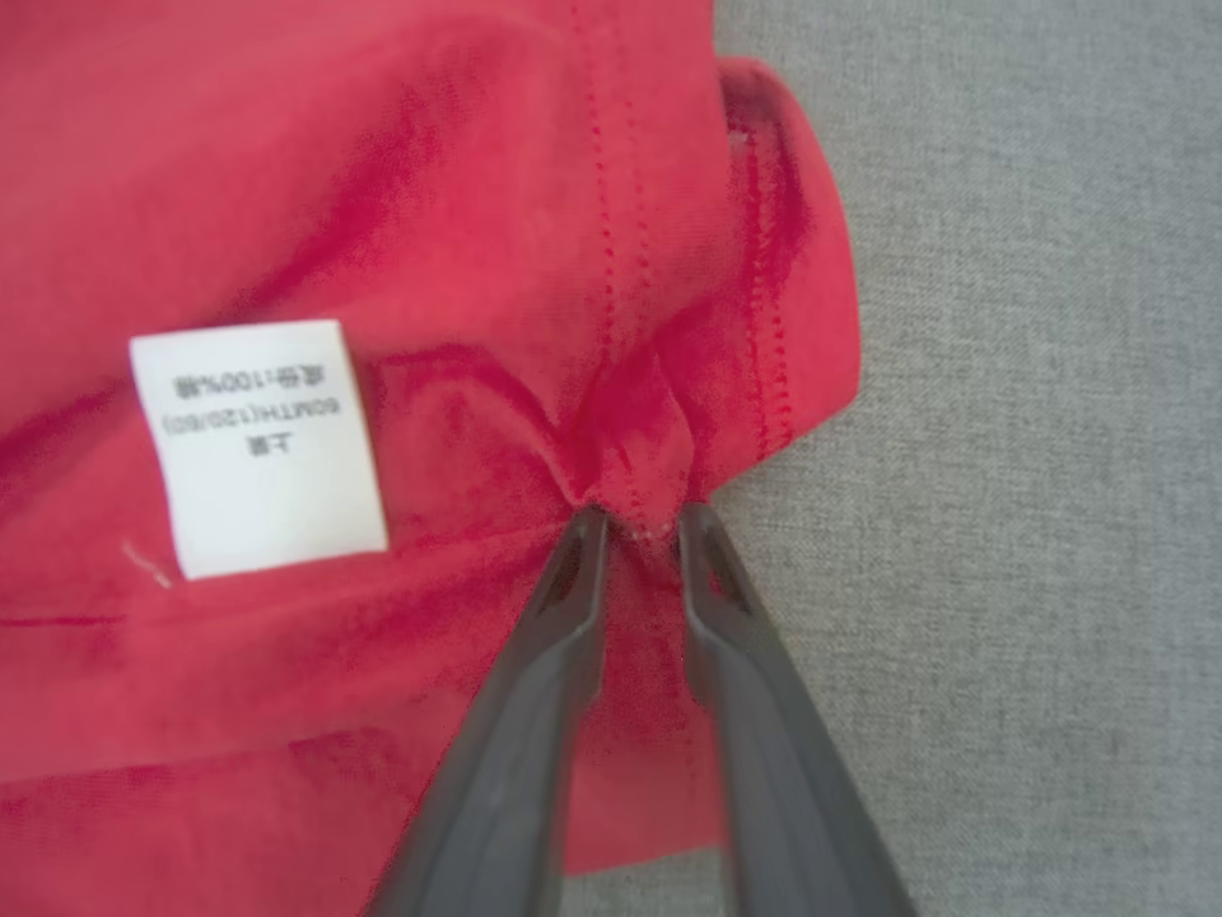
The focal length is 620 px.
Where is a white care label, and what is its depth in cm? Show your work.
Pixel: (248, 392)
Opposite edges: (235, 326), (282, 565)
Apparent span = √((282 − 235)² + (565 − 326)²) = 244 px
Real span ≈ 3.4 cm
Depth = focal length × real span ÷ apparent span = 620 × 3.4 ÷ 244 = 8.6 cm
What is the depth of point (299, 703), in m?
0.092
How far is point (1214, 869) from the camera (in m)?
0.107
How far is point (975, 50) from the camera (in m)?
0.126
